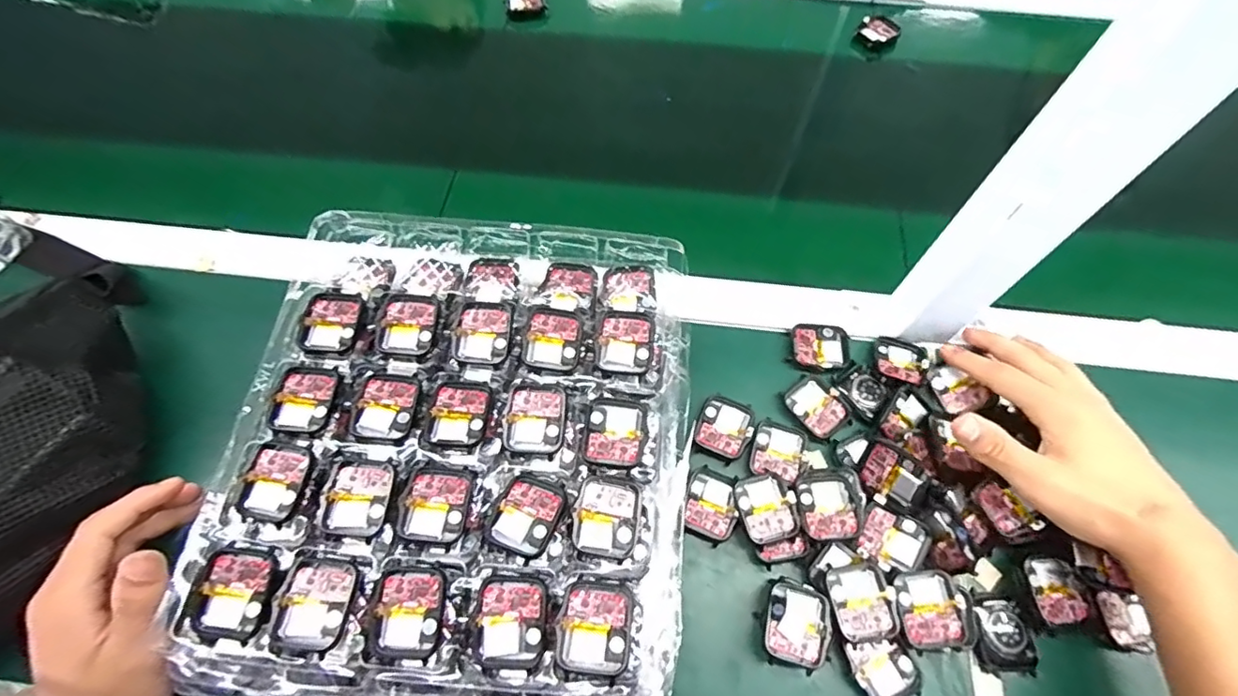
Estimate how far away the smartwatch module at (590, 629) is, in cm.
28.8
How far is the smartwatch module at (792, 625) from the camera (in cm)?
34.4
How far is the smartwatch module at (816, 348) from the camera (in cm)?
43.0
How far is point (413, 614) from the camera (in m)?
0.289
